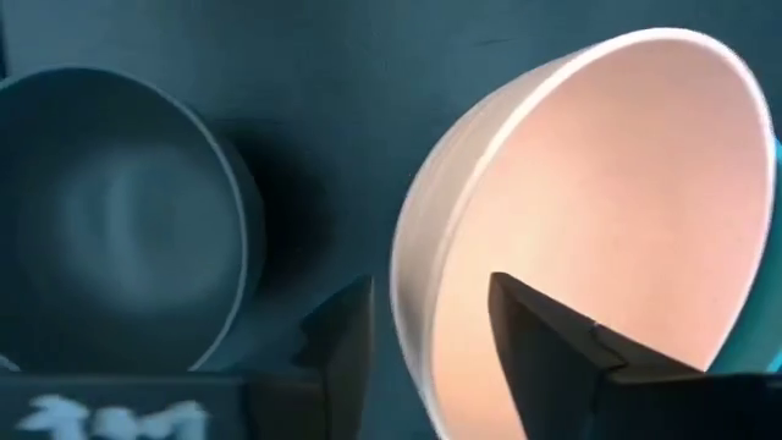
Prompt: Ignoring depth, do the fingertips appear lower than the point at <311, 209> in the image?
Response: Yes.

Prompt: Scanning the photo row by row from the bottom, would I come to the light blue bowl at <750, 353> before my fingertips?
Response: Yes.

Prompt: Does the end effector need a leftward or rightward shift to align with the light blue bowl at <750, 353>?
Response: Right.

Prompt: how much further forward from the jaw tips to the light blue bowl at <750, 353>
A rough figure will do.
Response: 0.08 metres.

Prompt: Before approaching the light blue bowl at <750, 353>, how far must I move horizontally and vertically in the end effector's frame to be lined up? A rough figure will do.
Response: Right by 0.18 metres and down by 0.09 metres.

